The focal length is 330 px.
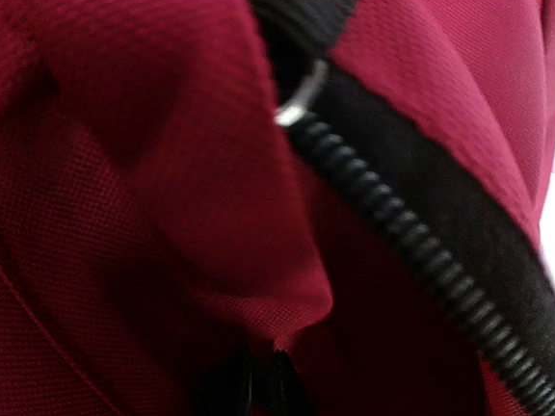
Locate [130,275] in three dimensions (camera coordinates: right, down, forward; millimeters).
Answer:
(-32, 15, 67)

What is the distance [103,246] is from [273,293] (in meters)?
0.042

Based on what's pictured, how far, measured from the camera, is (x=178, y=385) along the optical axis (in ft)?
0.244

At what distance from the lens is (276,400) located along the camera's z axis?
0.071 meters

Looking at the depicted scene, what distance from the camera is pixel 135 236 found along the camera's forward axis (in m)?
0.065

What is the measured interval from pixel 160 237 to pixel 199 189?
1.9cm

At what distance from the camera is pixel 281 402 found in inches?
2.68

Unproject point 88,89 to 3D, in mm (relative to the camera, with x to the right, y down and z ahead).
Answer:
(-31, -19, 45)

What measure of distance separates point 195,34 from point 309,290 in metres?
0.065

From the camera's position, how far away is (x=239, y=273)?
0.244 feet

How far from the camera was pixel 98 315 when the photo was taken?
0.062 m

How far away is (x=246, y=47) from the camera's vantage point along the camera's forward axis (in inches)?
1.66

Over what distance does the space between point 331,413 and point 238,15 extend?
0.352ft

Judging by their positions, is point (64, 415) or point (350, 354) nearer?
point (64, 415)

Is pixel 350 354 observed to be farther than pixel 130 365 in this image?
Yes

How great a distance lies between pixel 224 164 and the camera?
0.174ft

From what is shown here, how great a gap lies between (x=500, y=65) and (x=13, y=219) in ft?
0.430

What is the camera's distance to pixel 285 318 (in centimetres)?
8.7

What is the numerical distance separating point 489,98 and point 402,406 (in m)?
0.094

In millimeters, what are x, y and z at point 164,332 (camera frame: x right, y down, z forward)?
(-27, 30, 72)

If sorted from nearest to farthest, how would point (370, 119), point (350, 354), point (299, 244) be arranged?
point (370, 119), point (299, 244), point (350, 354)

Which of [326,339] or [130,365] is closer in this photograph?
[130,365]

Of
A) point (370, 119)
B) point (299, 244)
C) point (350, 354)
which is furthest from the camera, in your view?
point (350, 354)
